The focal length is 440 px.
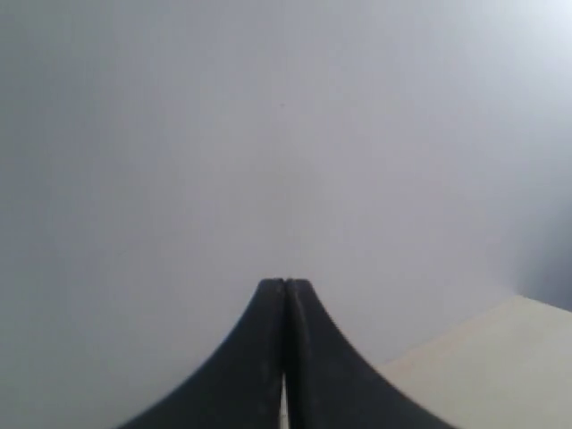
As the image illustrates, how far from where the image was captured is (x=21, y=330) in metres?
0.525

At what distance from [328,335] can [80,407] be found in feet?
2.008

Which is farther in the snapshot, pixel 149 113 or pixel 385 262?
pixel 385 262

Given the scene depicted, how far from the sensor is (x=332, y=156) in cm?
69.6

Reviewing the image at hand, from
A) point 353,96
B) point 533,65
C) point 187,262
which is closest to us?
point 187,262

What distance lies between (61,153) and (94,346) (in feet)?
0.817

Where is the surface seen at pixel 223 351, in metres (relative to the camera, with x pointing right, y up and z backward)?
(-0.011, -0.029, -0.081)

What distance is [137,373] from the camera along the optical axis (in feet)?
1.983

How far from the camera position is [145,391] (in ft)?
2.017

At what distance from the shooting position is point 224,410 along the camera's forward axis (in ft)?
0.201

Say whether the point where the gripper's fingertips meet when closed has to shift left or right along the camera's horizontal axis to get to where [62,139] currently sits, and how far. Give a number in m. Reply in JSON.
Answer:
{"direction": "left", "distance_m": 0.258}

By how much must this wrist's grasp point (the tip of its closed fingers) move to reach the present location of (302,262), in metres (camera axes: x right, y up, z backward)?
(0.027, -0.076, -0.584)

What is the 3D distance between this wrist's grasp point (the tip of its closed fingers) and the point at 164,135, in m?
0.485

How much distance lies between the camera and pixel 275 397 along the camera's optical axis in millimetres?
73

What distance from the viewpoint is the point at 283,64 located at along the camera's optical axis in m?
0.628

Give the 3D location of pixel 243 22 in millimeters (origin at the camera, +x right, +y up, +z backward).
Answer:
(-54, 229, -588)

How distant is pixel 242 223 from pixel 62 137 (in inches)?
10.16

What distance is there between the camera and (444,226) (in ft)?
2.795

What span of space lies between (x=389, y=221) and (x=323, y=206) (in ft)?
0.482

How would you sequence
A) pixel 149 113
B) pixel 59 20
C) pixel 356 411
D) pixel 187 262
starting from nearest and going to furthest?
1. pixel 356 411
2. pixel 59 20
3. pixel 149 113
4. pixel 187 262

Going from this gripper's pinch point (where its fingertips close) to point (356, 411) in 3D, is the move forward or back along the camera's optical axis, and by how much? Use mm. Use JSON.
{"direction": "back", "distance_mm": 57}

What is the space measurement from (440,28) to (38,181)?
65.5 centimetres

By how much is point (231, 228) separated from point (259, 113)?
0.170m

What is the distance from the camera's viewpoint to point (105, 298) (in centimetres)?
56.5

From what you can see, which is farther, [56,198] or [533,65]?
[533,65]

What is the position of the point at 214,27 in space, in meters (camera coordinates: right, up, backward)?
(-0.091, 0.216, -0.571)

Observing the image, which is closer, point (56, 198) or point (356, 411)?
point (356, 411)
